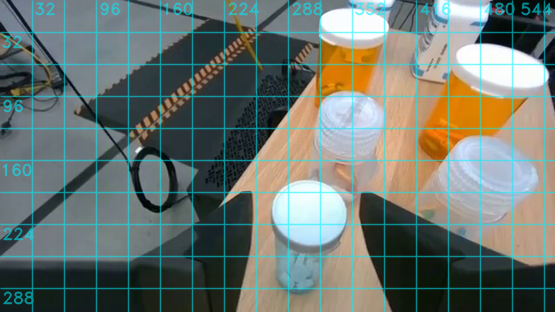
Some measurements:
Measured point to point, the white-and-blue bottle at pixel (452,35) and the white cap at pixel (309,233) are 21.4 centimetres apart.
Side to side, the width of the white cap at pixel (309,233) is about 2.6 centimetres.
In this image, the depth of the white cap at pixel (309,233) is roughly 9.4 centimetres.
